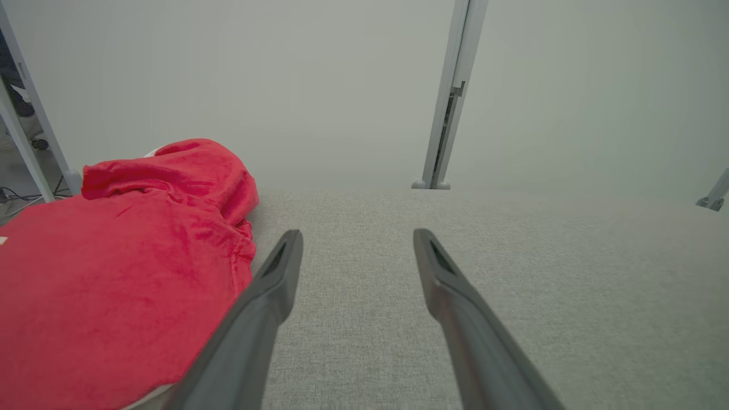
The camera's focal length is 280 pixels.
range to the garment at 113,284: 18 cm
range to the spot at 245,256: 24 cm
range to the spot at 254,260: 27 cm
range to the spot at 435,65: 66 cm
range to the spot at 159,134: 70 cm
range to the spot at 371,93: 68 cm
